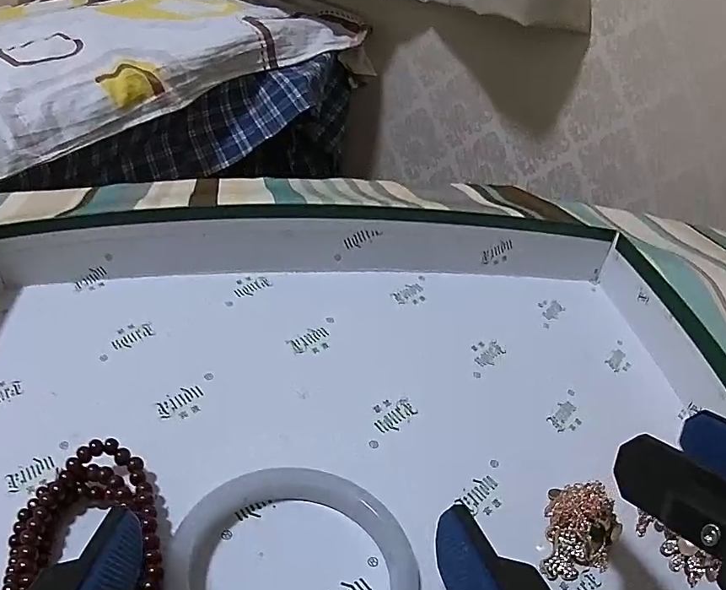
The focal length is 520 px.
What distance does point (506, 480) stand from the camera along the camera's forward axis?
169 millimetres

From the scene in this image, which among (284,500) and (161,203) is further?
(161,203)

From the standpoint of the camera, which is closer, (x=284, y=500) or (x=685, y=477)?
(x=685, y=477)

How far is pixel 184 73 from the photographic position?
607 mm

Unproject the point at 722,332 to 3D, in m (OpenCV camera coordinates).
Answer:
(0.235, 0.012, 0.279)

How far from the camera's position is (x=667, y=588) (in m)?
0.139

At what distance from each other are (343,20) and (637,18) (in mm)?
492

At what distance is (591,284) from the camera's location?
0.942ft

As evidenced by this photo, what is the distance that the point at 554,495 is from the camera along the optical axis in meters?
0.166

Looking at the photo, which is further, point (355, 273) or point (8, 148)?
point (8, 148)

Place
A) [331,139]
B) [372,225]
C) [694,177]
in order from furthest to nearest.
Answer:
1. [331,139]
2. [694,177]
3. [372,225]

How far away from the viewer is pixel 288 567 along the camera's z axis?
5.18 inches

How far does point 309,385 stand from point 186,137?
587 mm

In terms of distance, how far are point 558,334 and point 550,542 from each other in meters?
0.115

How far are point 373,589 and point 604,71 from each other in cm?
80.5

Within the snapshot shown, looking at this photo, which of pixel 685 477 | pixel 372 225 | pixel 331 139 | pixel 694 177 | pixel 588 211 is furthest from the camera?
pixel 331 139

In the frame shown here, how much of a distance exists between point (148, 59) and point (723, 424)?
68.4cm

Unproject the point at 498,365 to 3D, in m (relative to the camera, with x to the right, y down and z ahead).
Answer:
(0.058, 0.029, 0.217)

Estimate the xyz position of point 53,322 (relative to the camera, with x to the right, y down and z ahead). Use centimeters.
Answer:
(-13.2, 0.8, 19.6)

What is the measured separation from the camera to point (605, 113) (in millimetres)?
726

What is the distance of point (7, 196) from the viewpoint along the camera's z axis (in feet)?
1.076

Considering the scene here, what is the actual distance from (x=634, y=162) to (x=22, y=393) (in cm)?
84.2

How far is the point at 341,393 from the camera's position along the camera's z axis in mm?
190
